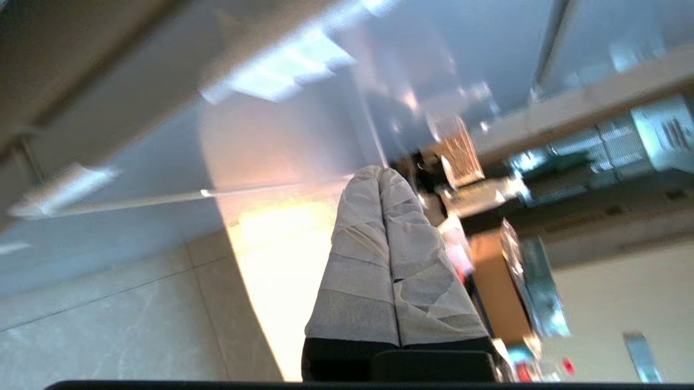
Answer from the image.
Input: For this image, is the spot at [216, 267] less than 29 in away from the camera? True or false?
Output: False.
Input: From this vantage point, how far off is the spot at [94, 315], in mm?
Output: Around 991 mm.
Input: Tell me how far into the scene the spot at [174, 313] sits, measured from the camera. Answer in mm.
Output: Around 1179 mm.
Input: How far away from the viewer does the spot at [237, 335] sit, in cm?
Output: Around 135 cm.
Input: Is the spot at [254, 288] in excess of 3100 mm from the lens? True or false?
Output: False.
